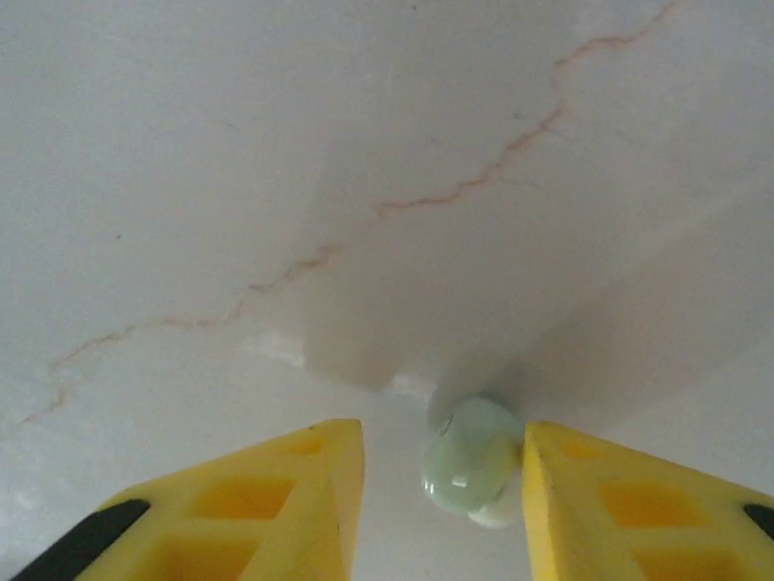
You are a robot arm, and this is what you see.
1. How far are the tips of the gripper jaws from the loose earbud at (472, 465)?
about 0.007 m
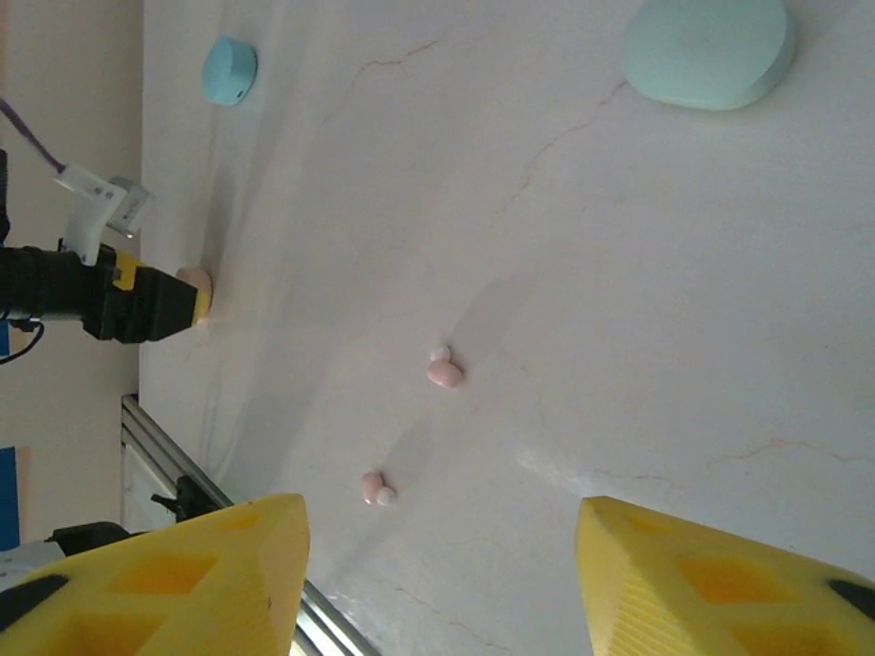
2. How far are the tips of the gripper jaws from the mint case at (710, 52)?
about 0.191 m
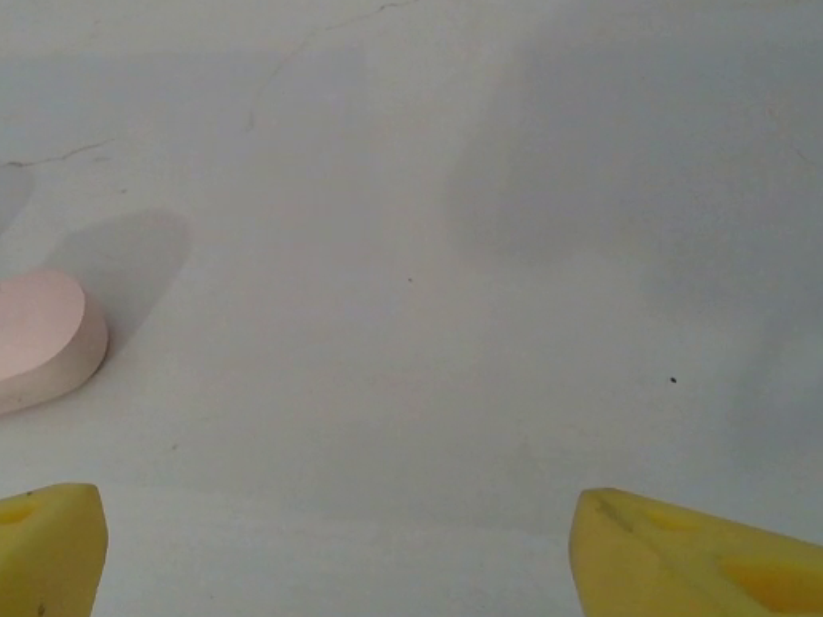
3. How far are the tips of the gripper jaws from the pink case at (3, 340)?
about 0.142 m
